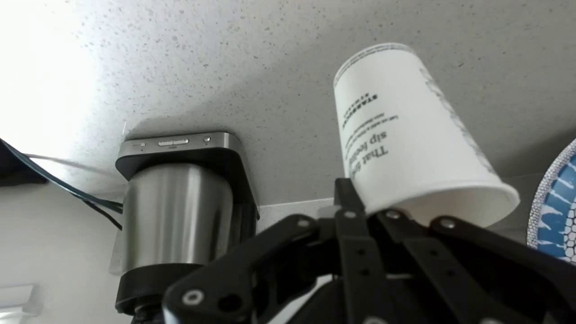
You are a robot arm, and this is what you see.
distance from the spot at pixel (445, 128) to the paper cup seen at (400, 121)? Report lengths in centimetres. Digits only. 2.0
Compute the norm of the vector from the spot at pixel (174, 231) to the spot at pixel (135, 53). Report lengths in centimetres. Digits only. 21.7
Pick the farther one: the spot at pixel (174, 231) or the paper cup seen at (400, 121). spot at pixel (174, 231)
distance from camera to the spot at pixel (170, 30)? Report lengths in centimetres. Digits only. 33.0
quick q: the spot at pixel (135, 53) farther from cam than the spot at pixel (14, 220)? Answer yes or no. no
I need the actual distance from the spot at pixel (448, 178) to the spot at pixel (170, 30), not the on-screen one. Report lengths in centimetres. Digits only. 30.5
